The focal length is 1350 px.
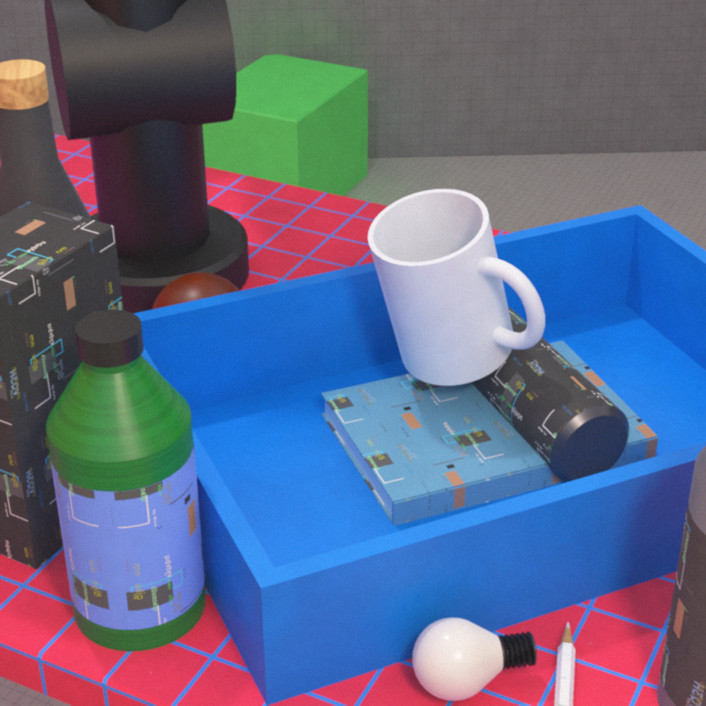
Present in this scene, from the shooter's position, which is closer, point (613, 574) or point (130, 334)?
point (130, 334)

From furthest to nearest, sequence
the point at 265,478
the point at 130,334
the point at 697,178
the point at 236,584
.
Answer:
the point at 697,178 → the point at 265,478 → the point at 236,584 → the point at 130,334

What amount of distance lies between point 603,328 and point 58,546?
1.339 feet

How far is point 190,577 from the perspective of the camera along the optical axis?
0.677m

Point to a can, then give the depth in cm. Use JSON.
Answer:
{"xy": [556, 409], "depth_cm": 77.2}

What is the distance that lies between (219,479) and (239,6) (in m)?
2.584

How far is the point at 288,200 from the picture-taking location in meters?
1.119

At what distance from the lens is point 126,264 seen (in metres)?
0.952

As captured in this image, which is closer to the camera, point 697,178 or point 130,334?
point 130,334

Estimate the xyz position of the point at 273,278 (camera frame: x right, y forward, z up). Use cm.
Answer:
(-5.9, 100.6, 5.6)

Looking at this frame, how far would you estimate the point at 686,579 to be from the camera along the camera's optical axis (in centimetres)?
59.7

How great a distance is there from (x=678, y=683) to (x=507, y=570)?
9.9 cm

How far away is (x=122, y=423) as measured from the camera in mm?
617

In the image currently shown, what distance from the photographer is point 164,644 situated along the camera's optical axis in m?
0.683

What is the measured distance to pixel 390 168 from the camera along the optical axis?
327.2cm

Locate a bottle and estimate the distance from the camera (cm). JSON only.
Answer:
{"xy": [126, 492], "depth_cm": 62.7}

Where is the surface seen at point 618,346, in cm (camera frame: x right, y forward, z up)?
(18.1, 91.8, 0.4)

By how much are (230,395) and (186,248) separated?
147mm

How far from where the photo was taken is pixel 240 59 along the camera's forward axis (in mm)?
3173
